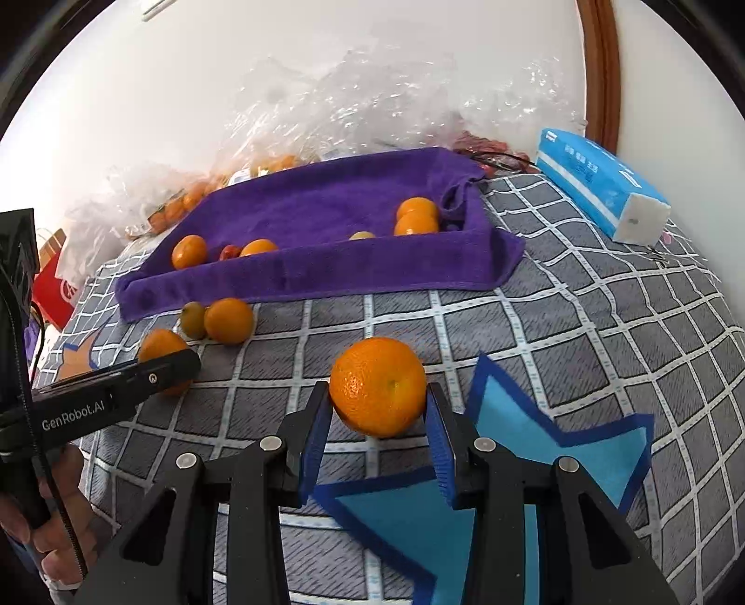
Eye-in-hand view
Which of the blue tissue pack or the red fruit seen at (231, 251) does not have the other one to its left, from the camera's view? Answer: the red fruit
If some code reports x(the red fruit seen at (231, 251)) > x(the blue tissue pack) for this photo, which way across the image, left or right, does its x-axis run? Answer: left
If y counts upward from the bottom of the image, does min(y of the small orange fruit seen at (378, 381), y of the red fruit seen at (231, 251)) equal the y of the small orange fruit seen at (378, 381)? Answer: yes
